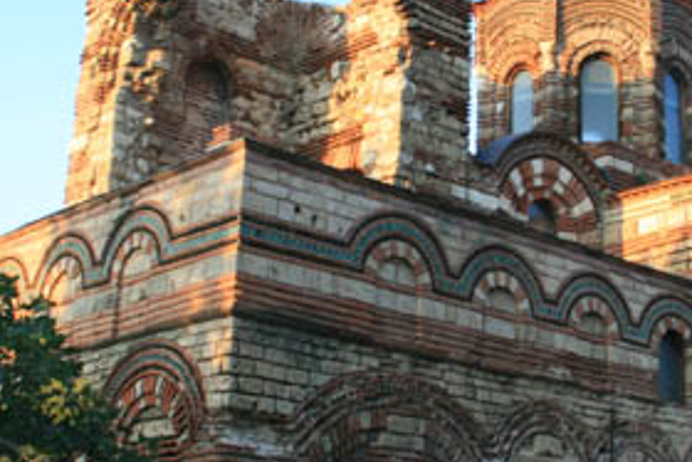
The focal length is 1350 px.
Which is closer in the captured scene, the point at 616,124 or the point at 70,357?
the point at 70,357

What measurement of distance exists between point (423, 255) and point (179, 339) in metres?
2.46

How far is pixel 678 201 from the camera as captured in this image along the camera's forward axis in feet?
53.9

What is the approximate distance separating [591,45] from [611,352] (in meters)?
9.87

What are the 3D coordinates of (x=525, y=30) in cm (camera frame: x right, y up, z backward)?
(315, 352, -2364)

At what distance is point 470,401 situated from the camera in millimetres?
12868

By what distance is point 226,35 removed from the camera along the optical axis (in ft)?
59.1

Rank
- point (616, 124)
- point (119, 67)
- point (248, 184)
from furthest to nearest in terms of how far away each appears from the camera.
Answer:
point (616, 124), point (119, 67), point (248, 184)

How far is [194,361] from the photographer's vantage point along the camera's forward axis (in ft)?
38.0

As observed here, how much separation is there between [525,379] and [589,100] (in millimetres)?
10552

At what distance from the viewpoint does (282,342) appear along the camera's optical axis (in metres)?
11.5

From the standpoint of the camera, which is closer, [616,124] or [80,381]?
[80,381]

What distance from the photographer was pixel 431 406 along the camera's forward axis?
492 inches

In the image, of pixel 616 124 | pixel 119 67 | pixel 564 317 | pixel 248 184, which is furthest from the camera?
pixel 616 124

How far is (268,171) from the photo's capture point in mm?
11771

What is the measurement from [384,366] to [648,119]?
11.6 m

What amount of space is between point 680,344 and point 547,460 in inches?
117

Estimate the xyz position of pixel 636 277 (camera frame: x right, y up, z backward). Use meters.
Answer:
(3.26, -0.53, -14.99)

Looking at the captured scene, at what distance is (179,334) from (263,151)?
1.74 meters

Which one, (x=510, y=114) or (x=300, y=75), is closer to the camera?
(x=300, y=75)

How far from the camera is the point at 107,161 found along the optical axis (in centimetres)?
1626

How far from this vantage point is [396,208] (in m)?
12.6

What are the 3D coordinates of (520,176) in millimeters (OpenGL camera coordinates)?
(2275, 711, -17549)
